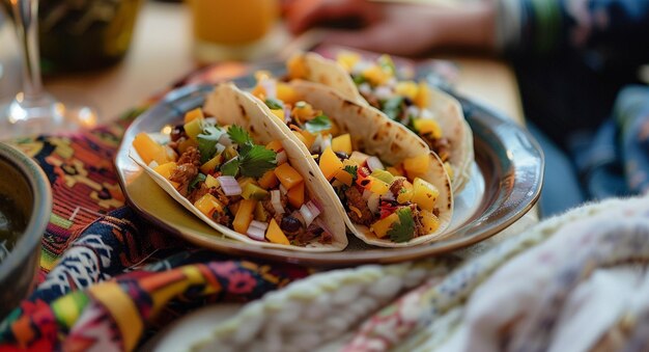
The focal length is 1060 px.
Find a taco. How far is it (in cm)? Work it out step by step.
Position in the image: (365, 163)
Opposite edges: (261, 76), (442, 232)
Size in the image = sqrt((442 - 261)**2 + (232 - 76)**2) = 239 px
True size ~ 13.7 cm
Depth = focal length * true size / size in the image = 1060 * 13.7 / 239 = 60.8 cm
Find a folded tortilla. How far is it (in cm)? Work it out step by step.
Position in the image: (372, 144)
Opposite edges: (291, 82), (449, 221)
Size in the image = sqrt((449 - 291)**2 + (221 - 82)**2) = 210 px
True size ~ 12.6 cm
Depth = focal length * true size / size in the image = 1060 * 12.6 / 210 = 63.6 cm
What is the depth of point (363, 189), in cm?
58.6
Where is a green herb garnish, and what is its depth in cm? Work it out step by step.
Position in the image: (248, 156)
Opposite edges: (228, 135), (264, 172)
Size in the image = sqrt((264 - 228)**2 + (172 - 135)**2) = 52 px
True size ~ 2.8 cm
Depth = focal length * true size / size in the image = 1060 * 2.8 / 52 = 57.1 cm
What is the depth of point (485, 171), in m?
0.654
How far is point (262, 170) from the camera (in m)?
0.579
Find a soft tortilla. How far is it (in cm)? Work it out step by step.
Position in the image: (262, 134)
Opposite edges: (204, 109), (345, 242)
Size in the image = sqrt((345 - 204)**2 + (242 - 109)**2) = 194 px
True size ~ 11.0 cm
Depth = focal length * true size / size in the image = 1060 * 11.0 / 194 = 60.1 cm
